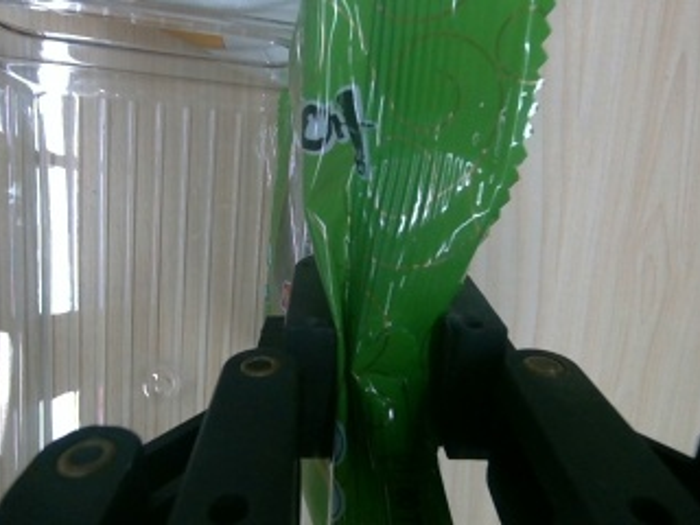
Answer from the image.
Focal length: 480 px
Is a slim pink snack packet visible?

No.

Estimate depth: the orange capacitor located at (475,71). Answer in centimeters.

Not in this picture.

Estimate how far from the lens point (333,473) is. Answer in centimeters.

Approximately 8.1 cm.

Camera distance of point (213,237), in centimeters?

Approximately 19.8 cm.

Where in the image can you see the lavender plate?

No lavender plate in this image.

Do you have the green snack packet in sight?

Yes.

